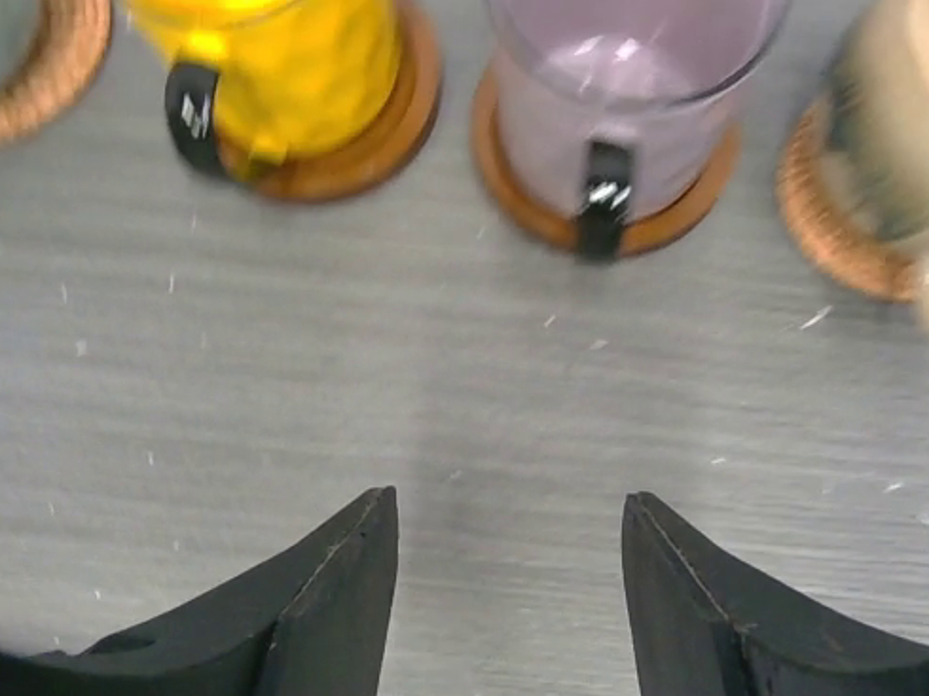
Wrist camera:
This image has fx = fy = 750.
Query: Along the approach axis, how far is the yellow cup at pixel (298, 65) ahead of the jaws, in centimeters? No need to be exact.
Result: approximately 16 cm
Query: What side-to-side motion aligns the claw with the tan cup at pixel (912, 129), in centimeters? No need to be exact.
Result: 12 cm to the right
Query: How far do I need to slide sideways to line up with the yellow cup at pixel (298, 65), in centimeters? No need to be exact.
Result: 7 cm to the left
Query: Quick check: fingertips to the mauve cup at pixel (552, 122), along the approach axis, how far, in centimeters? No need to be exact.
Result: approximately 14 cm
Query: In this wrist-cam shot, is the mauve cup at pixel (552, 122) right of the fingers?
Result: yes
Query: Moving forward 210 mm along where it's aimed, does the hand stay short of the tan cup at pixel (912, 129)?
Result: no
